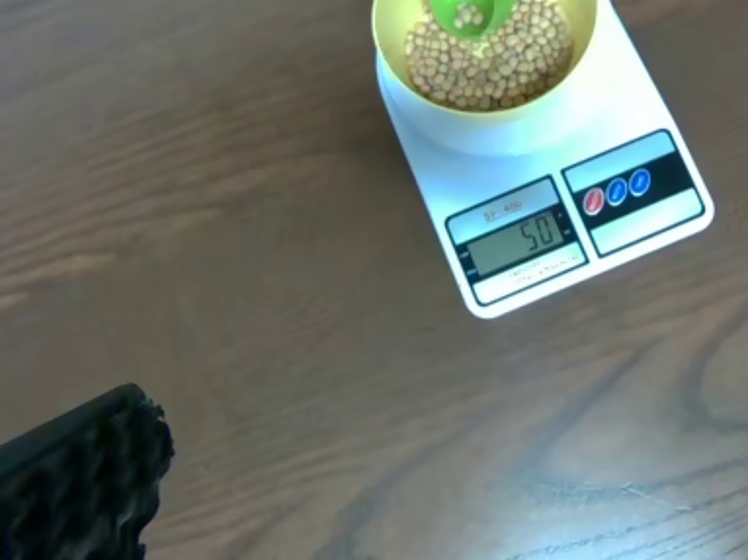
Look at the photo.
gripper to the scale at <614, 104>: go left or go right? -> right
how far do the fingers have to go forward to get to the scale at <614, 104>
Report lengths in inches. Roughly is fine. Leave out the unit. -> 11
